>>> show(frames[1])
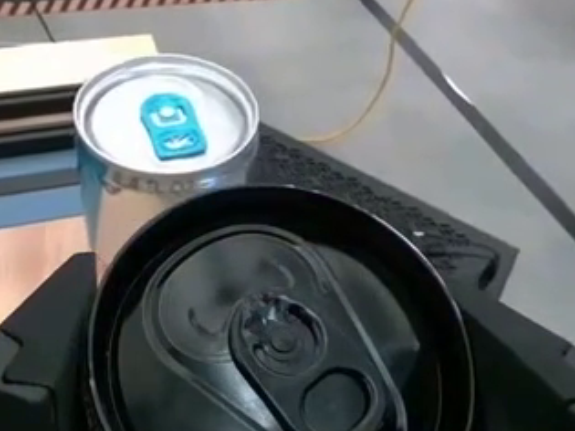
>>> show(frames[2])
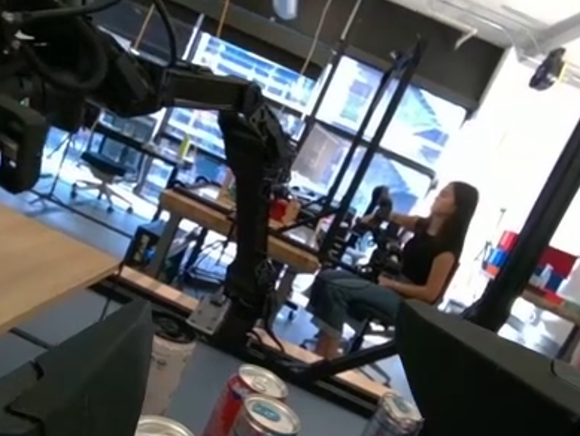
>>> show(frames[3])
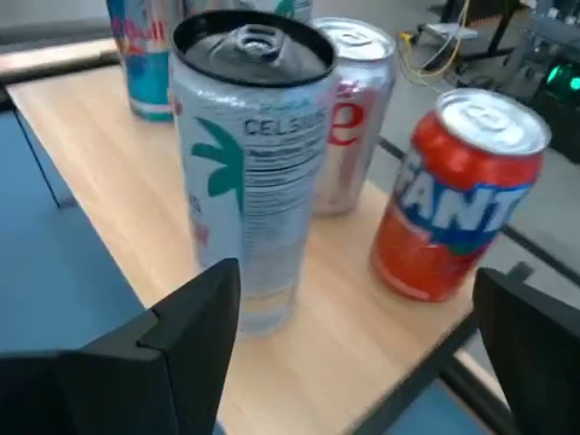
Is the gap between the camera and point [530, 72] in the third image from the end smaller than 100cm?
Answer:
nope
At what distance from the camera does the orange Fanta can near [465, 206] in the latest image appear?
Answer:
I'd say 17.8cm.
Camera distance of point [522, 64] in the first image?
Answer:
I'd say 239.4cm.
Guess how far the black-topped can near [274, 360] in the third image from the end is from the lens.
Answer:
That's 8.1cm.
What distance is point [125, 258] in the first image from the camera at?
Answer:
Its depth is about 8.5cm.
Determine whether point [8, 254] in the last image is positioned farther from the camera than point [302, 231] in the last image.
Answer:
yep
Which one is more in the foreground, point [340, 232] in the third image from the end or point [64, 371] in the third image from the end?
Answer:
It's point [64, 371] in the third image from the end.
